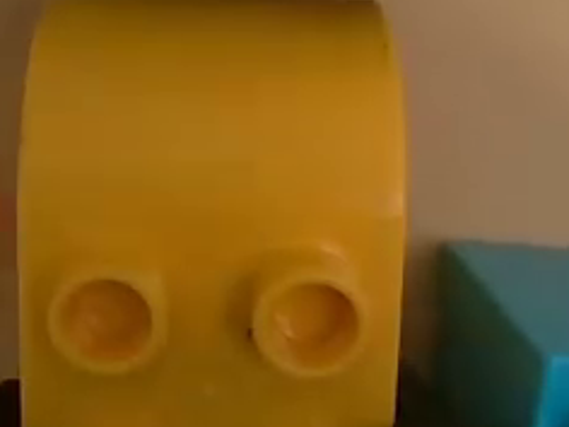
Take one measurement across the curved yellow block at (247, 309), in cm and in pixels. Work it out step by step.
Real size ≈ 3.1 cm
Endpoints: (20, 309), (401, 309)
Size in the image = 401 - 20 = 381 px
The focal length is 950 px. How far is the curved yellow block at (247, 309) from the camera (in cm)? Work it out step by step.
Distance = focal length × real size / size in the image = 950 × 3.1 / 381 = 7.7 cm
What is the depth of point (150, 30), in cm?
8.5
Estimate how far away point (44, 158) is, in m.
0.077
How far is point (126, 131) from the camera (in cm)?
7.7
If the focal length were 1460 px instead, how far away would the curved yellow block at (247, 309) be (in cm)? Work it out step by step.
Distance = focal length × real size / size in the image = 1460 × 3.1 / 381 = 11.9 cm
